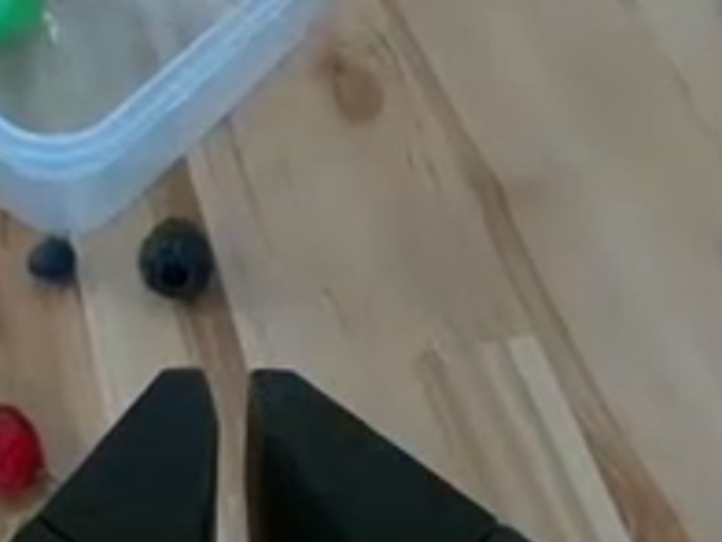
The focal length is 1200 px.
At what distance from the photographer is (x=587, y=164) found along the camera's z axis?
0.425 metres

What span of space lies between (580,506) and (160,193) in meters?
0.161

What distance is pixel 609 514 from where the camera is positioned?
0.350 metres

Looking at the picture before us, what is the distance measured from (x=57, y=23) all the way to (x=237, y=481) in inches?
7.87

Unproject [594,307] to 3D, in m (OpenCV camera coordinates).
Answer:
(0.070, 0.011, 0.390)

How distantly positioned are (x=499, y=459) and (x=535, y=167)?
112mm

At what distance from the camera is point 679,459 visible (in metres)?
0.363

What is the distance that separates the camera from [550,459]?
14.05 inches

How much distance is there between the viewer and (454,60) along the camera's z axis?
447 millimetres

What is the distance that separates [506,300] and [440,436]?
55 millimetres

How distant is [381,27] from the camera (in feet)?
1.487

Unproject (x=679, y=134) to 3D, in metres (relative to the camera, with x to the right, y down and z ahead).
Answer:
(0.107, -0.048, 0.438)

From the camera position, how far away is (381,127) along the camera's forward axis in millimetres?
423

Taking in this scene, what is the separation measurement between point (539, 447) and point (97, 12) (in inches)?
8.87

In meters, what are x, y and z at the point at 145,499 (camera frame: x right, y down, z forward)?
(-0.014, 0.015, 0.077)

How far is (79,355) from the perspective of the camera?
1.156 ft

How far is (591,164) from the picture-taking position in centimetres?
42.5
